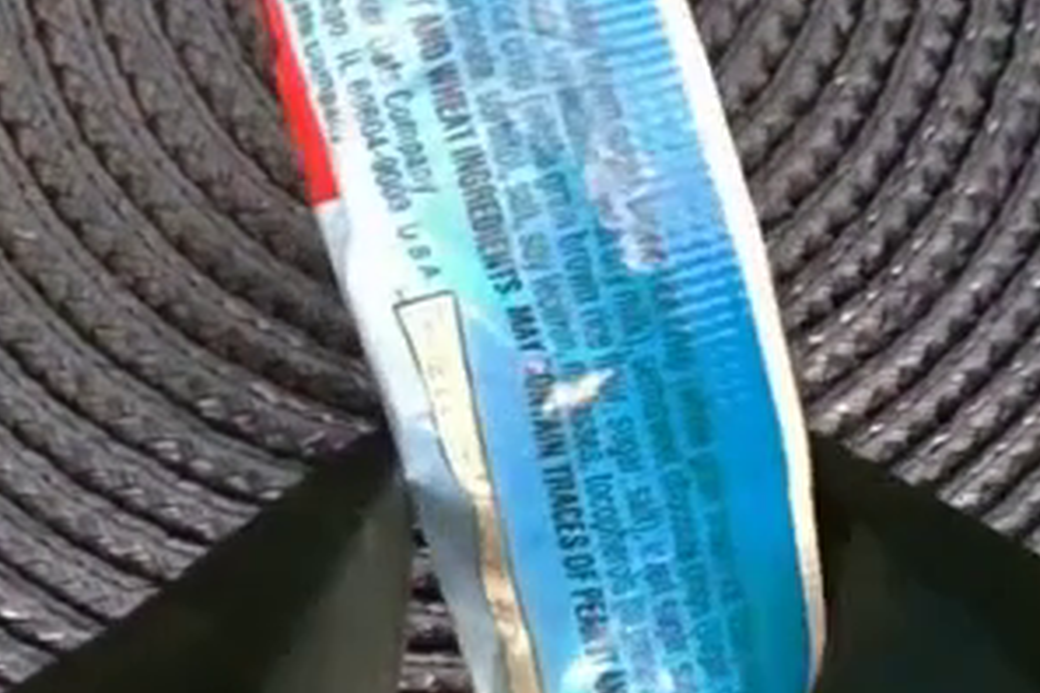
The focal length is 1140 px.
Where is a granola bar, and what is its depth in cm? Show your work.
Location: (544, 313)
Opposite edges: (363, 336), (754, 212)
Size in pixels = √((754 − 363)² + (336 − 212)²) = 410 px
Actual size ≈ 3.2 cm
Depth = focal length × actual size ÷ size in pixels = 1140 × 3.2 ÷ 410 = 8.9 cm
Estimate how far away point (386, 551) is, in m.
0.09
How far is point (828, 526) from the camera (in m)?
0.09
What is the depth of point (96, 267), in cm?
10.0
